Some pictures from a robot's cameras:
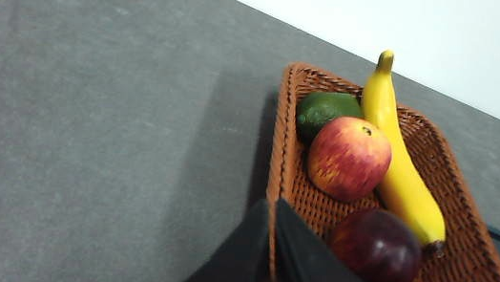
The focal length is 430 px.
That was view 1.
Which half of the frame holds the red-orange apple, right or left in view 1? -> right
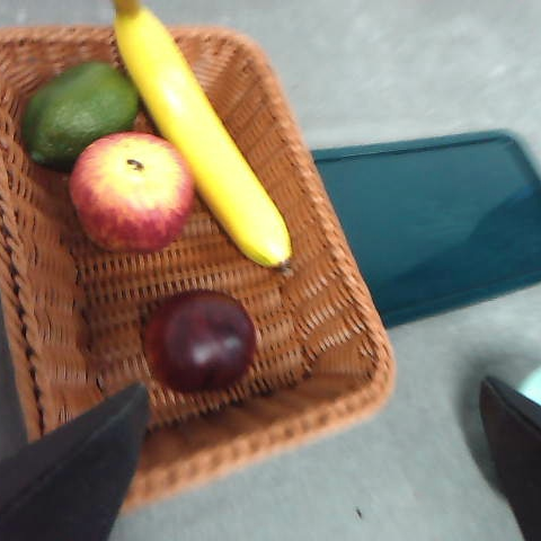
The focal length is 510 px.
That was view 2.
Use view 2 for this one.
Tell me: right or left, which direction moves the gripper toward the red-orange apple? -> left
